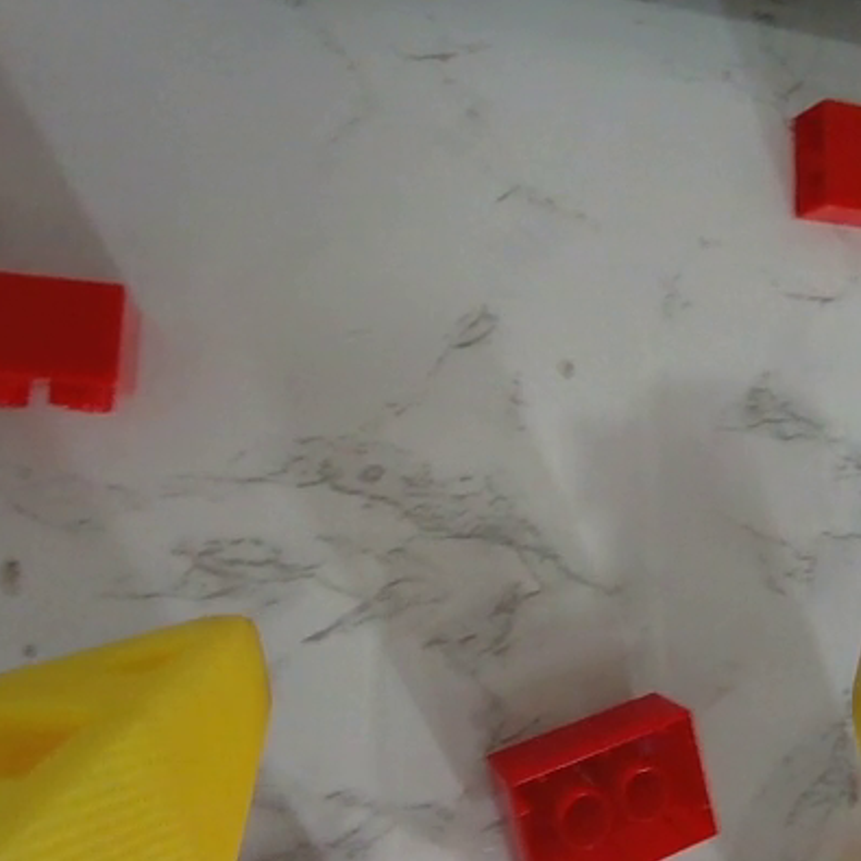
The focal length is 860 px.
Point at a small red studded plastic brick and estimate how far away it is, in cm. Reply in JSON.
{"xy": [600, 803], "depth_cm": 19.8}
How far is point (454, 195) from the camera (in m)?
0.218
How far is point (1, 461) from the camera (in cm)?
17.9
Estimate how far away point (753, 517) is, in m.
0.243
